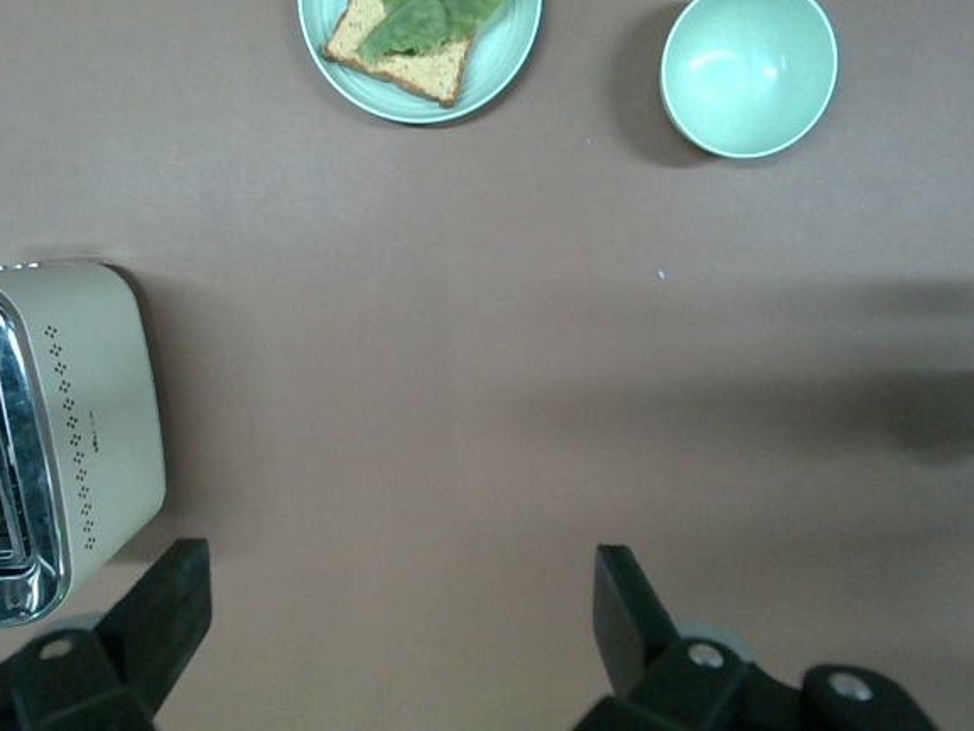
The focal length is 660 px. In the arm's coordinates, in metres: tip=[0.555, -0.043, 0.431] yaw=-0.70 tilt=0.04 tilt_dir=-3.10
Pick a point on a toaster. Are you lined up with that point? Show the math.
Toaster: pixel (31, 427)
Where the gripper would land: (446, 347)
Error right in the picture ~ -0.274 m
Error up in the picture ~ -0.026 m
Picture right, in the arm's axes = (cos(yaw), sin(yaw)) = (cos(-0.70), sin(-0.70)) = (0.765, -0.644)
Picture up, in the arm's axes = (-sin(yaw), cos(yaw)) = (0.644, 0.765)
Move = error right * picture right + error up * picture up = -0.274 * (0.765, -0.644) + (-0.026) * (0.644, 0.765) = (-0.226, 0.157) m
New position = tip + move = (0.555, -0.043) + (-0.226, 0.157) = (0.329, 0.114) m
Distance to move = sqrt((-0.226)**2 + 0.157**2) = 0.275 m
Lined up (within 0.02 m)? 0.275 >= 0.02, so no
